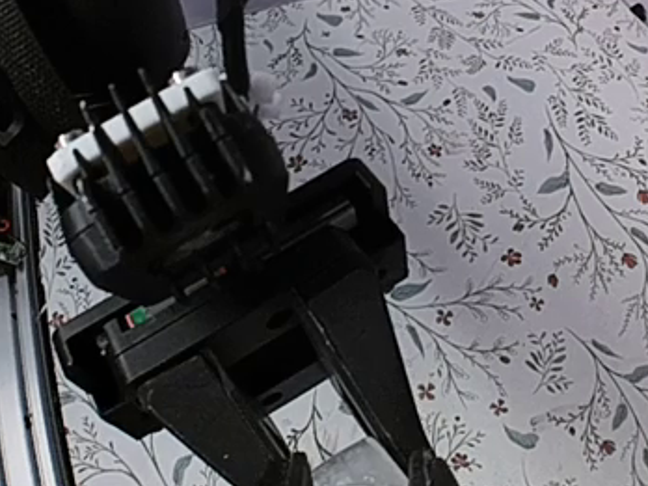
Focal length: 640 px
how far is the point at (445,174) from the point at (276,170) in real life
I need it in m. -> 0.480 meters
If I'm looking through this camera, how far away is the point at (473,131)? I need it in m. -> 0.584 meters
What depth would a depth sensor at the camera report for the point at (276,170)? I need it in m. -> 0.096 meters
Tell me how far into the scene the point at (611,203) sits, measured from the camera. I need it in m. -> 0.532 meters
